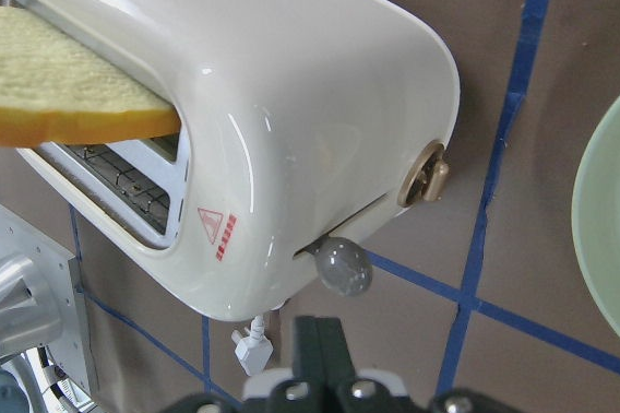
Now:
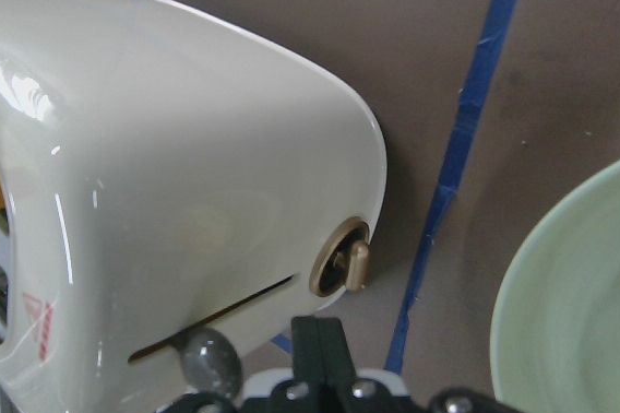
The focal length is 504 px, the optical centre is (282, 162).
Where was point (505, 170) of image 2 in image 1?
[569, 71]
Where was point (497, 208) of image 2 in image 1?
[563, 106]
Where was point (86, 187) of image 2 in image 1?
[258, 115]
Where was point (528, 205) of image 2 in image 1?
[592, 99]
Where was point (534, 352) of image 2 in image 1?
[607, 222]
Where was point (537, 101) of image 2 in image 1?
[595, 5]
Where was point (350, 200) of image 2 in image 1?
[435, 114]
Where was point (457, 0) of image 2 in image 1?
out of view
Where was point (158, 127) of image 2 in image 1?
[294, 61]
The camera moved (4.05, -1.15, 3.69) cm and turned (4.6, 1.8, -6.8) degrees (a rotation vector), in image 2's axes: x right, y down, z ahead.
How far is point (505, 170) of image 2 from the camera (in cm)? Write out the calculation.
Match in image 1: (569, 71)
Lens distortion: small
Corrected for the turn = (569, 71) rotated by (-4.6, -1.8, 6.8) degrees = (552, 146)
Disparity in x = 552 - 505 = 47 px
Pixels from centre = 552 - 282 = 270 px
Depth = (focal length * move right - pixels from centre * move ahead) / disparity = (504 * 4.05 - 270 * 3.69) / 47 = (2041.2 - 996.3) / 47 = 1044.9 / 47 = 22.2 cm
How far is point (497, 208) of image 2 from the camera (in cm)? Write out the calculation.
Match in image 1: (563, 106)
Lens distortion: small
Corrected for the turn = (563, 106) rotated by (-4.6, -1.8, 6.8) degrees = (544, 179)
Disparity in x = 544 - 497 = 47 px
Pixels from centre = 544 - 282 = 262 px
Depth = (focal length * move right - pixels from centre * move ahead) / disparity = (504 * 4.05 - 262 * 3.69) / 47 = (2041.2 - 966.78) / 47 = 1074.42 / 47 = 22.9 cm
